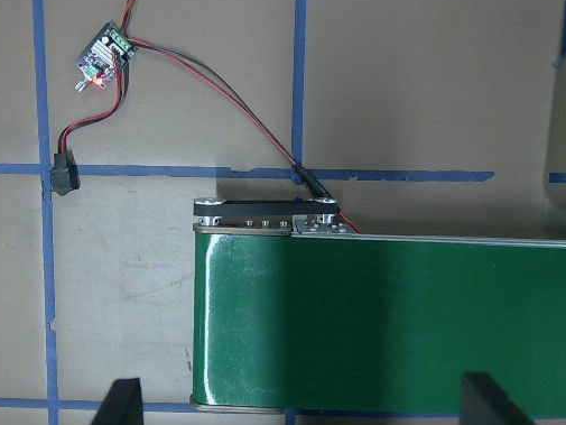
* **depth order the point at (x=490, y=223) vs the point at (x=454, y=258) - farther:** point at (x=490, y=223)
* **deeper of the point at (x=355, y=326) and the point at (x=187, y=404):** point at (x=187, y=404)
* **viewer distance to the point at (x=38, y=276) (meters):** 0.499
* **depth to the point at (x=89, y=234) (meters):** 0.495
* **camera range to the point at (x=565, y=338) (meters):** 0.452
